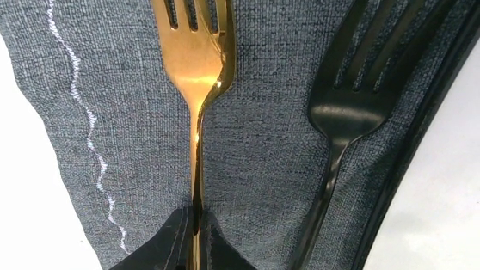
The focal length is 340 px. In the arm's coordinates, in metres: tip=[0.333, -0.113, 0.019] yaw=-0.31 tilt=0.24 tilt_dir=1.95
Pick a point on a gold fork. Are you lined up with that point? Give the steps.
Gold fork: at (198, 55)
Spot straight below the gripper: (200, 207)
Offset right in the picture ≈ 0.002 m
Offset up in the picture ≈ 0.072 m
Picture right, in the arm's axes = (cos(yaw), sin(yaw)) = (cos(-0.31), sin(-0.31)) = (0.952, -0.305)
Picture up, in the arm's axes = (-sin(yaw), cos(yaw)) = (0.305, 0.952)
Move = offset right × picture right + offset up × picture up = 0.002 × (0.952, -0.305) + 0.072 × (0.305, 0.952) = (0.024, 0.068) m
Target = tip + move = (0.333, -0.113) + (0.024, 0.068) = (0.357, -0.045) m
Distance to move = √(0.024² + 0.068²) = 0.072 m
Lined up (within 0.02 m)? 0.072 ≥ 0.02, so no
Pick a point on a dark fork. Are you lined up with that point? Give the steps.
Dark fork: at (348, 106)
Spot straight below the gripper: (200, 207)
Offset right in the picture ≈ 0.050 m
Offset up in the picture ≈ 0.057 m
Picture right, in the arm's axes = (cos(yaw), sin(yaw)) = (cos(-0.31), sin(-0.31)) = (0.952, -0.305)
Picture up, in the arm's axes = (-sin(yaw), cos(yaw)) = (0.305, 0.952)
Move = offset right × picture right + offset up × picture up = 0.050 × (0.952, -0.305) + 0.057 × (0.305, 0.952) = (0.065, 0.039) m
Target = tip + move = (0.333, -0.113) + (0.065, 0.039) = (0.398, -0.074) m
Distance to move = √(0.065² + 0.039²) = 0.076 m
Lined up (within 0.02 m)? 0.076 ≥ 0.02, so no
